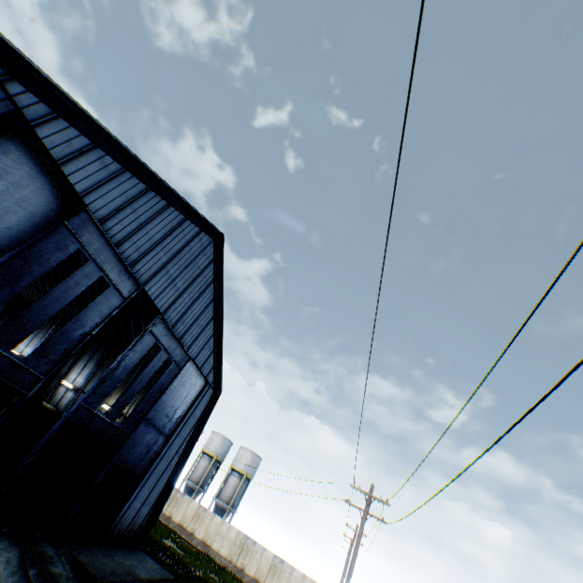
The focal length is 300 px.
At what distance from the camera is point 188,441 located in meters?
22.5

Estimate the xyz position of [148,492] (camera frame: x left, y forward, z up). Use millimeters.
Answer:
(9667, 19899, -13469)

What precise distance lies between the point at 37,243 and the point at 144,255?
4683 millimetres

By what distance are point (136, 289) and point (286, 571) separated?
36512mm

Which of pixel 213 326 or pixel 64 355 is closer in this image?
pixel 64 355

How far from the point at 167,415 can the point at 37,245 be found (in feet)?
43.6

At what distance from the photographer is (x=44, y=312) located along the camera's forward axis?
37.4 ft

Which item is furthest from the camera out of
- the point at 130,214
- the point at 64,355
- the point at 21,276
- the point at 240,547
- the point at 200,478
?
the point at 200,478

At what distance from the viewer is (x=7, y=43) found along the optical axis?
28.3 feet

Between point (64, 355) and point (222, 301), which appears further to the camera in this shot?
point (222, 301)

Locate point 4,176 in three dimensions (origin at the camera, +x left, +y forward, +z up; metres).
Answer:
(9.60, 9.89, 3.83)

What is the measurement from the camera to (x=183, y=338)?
19284 millimetres

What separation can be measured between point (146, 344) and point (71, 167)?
9206 millimetres

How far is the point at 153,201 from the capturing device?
14.8m

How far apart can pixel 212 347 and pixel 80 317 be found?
10711mm

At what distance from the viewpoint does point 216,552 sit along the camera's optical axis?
113 feet

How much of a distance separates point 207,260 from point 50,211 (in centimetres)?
899

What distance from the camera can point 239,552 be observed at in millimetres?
34399

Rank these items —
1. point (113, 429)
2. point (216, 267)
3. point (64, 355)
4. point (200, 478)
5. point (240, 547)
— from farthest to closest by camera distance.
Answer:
point (200, 478), point (240, 547), point (216, 267), point (113, 429), point (64, 355)

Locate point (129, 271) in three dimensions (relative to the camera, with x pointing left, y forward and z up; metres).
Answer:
(7.83, 14.32, 0.94)

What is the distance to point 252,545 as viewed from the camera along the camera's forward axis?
34727mm

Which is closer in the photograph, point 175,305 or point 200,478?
point 175,305

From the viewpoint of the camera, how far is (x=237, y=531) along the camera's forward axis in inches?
1406
